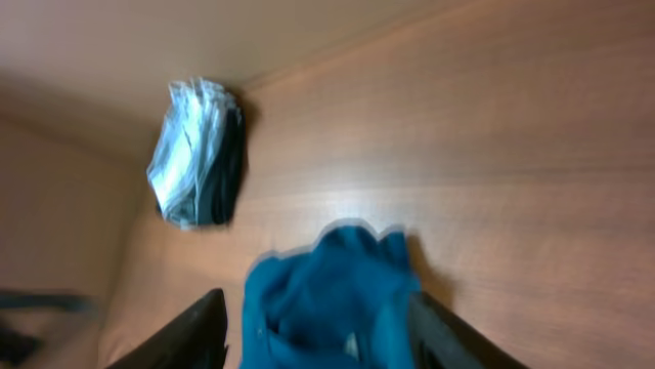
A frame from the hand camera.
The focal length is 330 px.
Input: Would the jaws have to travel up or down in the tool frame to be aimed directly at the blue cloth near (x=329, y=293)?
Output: down
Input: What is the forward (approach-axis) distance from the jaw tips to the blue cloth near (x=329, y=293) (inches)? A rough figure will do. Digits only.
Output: 7
